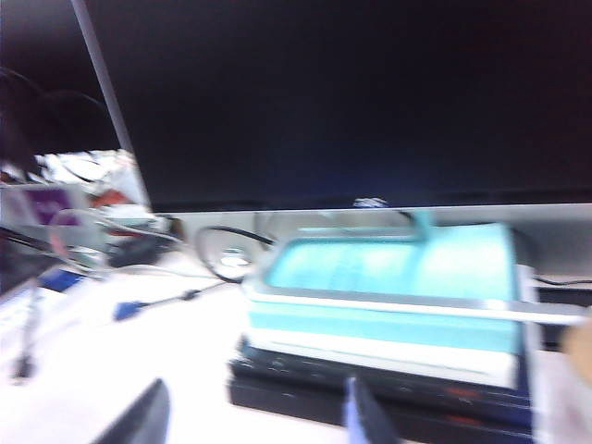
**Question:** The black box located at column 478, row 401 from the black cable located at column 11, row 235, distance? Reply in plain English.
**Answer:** Measured point to point, the black box located at column 478, row 401 and the black cable located at column 11, row 235 are 89.2 centimetres apart.

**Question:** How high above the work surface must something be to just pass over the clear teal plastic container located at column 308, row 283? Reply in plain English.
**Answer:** The top of the clear teal plastic container located at column 308, row 283 is 9.9 centimetres above the work surface.

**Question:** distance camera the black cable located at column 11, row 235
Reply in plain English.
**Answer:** In camera coordinates, the black cable located at column 11, row 235 has a depth of 84.8 centimetres.

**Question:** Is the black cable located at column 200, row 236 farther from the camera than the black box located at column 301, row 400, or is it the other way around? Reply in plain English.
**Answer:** Between the black cable located at column 200, row 236 and the black box located at column 301, row 400, the one lying at greater depth is the black cable.

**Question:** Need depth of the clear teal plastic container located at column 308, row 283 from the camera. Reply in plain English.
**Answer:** The image puts the clear teal plastic container located at column 308, row 283 at a depth of 45.0 centimetres.

